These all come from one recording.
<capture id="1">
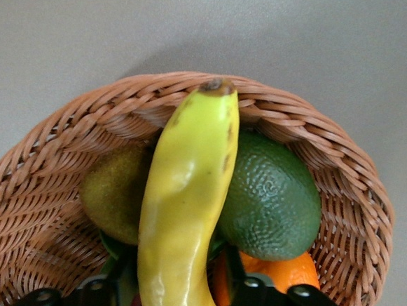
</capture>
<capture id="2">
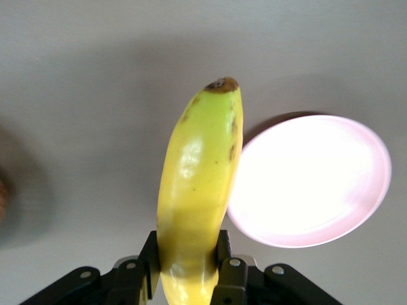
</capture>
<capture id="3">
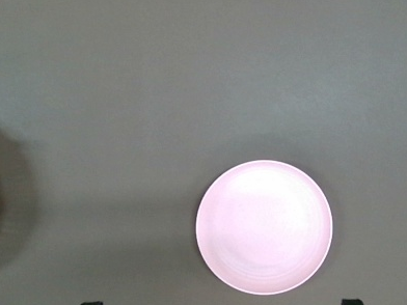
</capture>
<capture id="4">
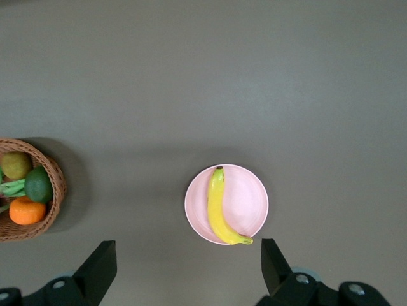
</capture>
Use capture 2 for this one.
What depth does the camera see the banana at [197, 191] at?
11.4cm
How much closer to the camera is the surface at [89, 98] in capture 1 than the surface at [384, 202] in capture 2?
21.5cm
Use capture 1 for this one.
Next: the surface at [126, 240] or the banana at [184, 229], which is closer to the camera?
the banana at [184, 229]
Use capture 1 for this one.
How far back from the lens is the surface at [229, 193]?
13.7cm
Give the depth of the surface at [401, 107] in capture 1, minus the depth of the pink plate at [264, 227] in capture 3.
-39.1cm
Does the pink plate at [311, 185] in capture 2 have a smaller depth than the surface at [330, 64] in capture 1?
no
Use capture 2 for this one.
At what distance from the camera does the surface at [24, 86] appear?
27.9cm
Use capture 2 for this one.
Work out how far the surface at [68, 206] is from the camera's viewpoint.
35.7cm
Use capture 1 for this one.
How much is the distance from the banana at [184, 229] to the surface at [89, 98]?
7.5cm
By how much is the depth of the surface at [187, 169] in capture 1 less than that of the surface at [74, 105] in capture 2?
18.2cm
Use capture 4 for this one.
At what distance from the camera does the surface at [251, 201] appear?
59.4cm
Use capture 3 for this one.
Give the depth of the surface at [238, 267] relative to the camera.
58.8cm
